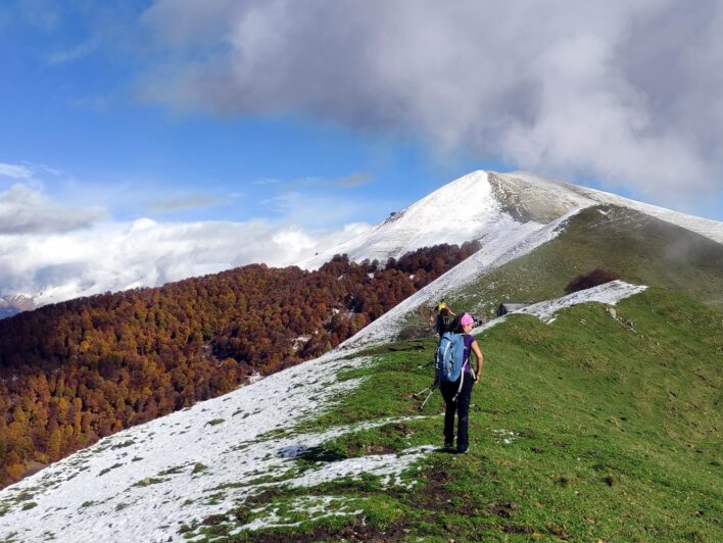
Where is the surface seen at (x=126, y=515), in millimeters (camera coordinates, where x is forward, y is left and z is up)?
(22654, 9362, -9801)

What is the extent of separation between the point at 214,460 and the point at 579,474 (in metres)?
16.6

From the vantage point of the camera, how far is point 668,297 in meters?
55.0

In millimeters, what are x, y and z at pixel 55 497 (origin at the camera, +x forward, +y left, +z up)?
(30298, 16203, -12067)

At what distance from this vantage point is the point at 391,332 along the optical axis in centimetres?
7573

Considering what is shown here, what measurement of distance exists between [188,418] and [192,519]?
24.3 m

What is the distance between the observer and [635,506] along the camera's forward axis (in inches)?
665

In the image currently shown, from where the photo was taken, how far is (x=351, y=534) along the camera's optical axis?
559 inches

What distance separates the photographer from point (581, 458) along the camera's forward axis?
20.8 meters

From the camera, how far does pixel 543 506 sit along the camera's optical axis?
15539 mm

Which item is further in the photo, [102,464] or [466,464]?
[102,464]

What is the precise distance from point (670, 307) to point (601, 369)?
18.1 meters

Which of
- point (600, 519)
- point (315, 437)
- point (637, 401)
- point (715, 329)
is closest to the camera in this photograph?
point (600, 519)

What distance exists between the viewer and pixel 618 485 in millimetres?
18448

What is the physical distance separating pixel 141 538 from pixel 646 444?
77.2 feet

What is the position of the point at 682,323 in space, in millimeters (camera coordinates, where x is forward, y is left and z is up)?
(50869, -30182, -4931)

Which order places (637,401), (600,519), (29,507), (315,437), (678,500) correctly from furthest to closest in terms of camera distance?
1. (637,401)
2. (29,507)
3. (315,437)
4. (678,500)
5. (600,519)

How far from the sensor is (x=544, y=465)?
1882 cm

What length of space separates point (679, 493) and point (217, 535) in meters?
15.6

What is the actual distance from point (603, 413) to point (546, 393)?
3.48 metres

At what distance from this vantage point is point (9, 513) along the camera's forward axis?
97.8 ft

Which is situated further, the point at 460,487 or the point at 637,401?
the point at 637,401

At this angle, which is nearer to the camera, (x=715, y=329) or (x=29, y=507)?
(x=29, y=507)
